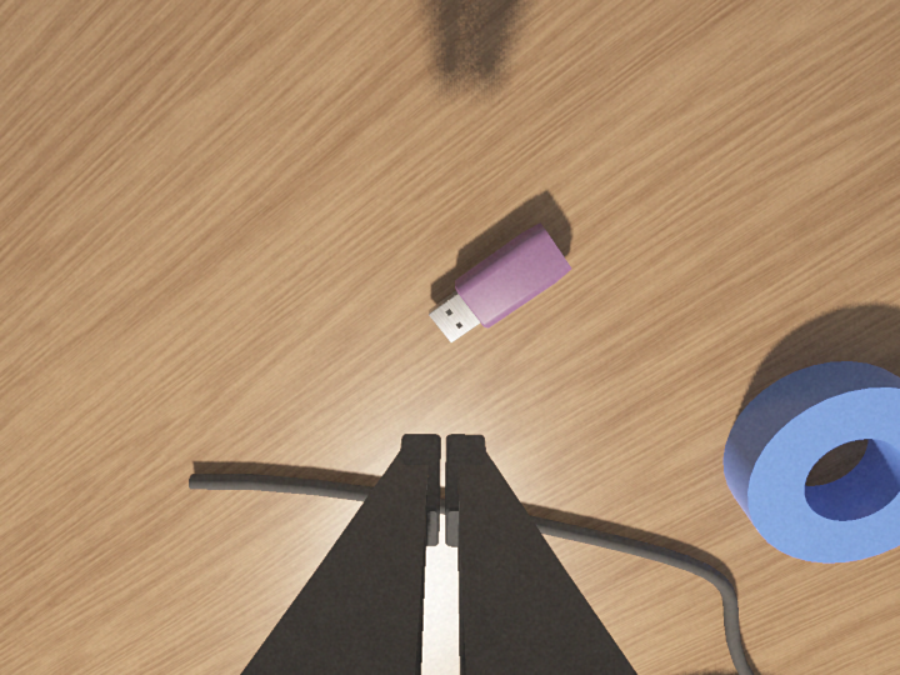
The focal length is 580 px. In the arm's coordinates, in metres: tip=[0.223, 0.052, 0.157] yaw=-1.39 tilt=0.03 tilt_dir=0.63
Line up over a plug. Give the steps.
Plug: at (501, 283)
Going straight down, the gripper lands at: (447, 333)
Offset right in the picture: about 0.016 m
Offset up in the picture: about 0.020 m
Picture right, in the arm's axes = (cos(yaw), sin(yaw)) = (cos(-1.39), sin(-1.39)) = (0.180, -0.984)
Picture up, in the arm's axes = (-sin(yaw), cos(yaw)) = (0.984, 0.180)
Move = offset right * picture right + offset up * picture up = 0.016 * (0.180, -0.984) + 0.020 * (0.984, 0.180) = (0.023, -0.012) m
Goal = tip + move = (0.223, 0.052) + (0.023, -0.012) = (0.246, 0.040) m
Length of the move = sqrt(0.023^2 + (-0.012)^2) = 0.026 m
Already lined up (within 0.02 m)? 0.026 >= 0.02, so no
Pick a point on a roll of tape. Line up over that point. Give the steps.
Roll of tape: at (798, 439)
Going straight down, the gripper lands at: (447, 333)
Offset right in the picture: about 0.110 m
Offset up in the picture: about -0.026 m
Picture right, in the arm's axes = (cos(yaw), sin(yaw)) = (cos(-1.39), sin(-1.39)) = (0.180, -0.984)
Picture up, in the arm's axes = (-sin(yaw), cos(yaw)) = (0.984, 0.180)
Move = offset right * picture right + offset up * picture up = 0.110 * (0.180, -0.984) + (-0.026) * (0.984, 0.180) = (-0.006, -0.113) m
Goal = tip + move = (0.223, 0.052) + (-0.006, -0.113) = (0.217, -0.061) m
Length of the move = sqrt((-0.006)^2 + (-0.113)^2) = 0.113 m
Already lined up (within 0.02 m)? 0.113 >= 0.02, so no
